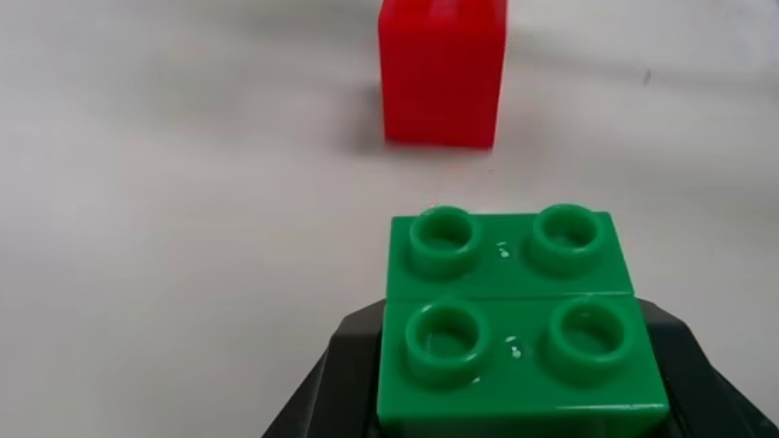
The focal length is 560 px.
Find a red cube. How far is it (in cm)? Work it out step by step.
Location: (443, 68)
Edge pixels: (378, 46), (505, 54)
Size in the image = √((505 - 378)² + (54 - 46)²) = 127 px
Real size ≈ 3.4 cm
Depth = focal length × real size / size in the image = 560 × 3.4 / 127 = 15.0 cm
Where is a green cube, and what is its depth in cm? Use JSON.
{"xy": [514, 368], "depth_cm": 6.8}
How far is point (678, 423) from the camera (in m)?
0.064
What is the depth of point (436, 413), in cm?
6.4
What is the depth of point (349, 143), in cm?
16.6
